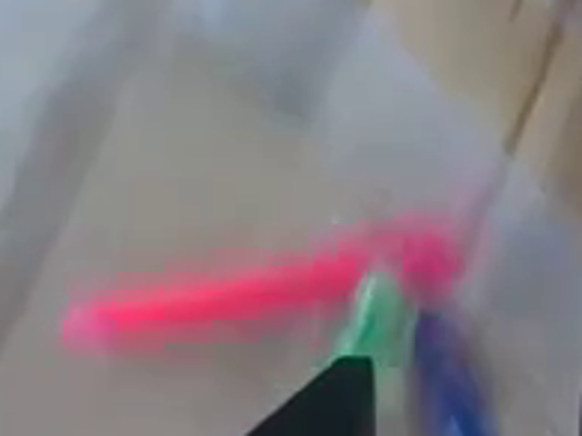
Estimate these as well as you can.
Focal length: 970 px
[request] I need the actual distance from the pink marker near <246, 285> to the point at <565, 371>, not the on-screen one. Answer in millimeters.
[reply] 77
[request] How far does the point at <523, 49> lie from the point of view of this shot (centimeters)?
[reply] 23.3
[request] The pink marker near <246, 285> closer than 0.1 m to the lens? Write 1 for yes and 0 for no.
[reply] 0
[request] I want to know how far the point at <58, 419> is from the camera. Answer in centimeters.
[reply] 21.4
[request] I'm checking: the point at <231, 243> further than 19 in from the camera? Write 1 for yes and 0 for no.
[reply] 0
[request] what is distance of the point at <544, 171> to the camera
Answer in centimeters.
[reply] 22.8
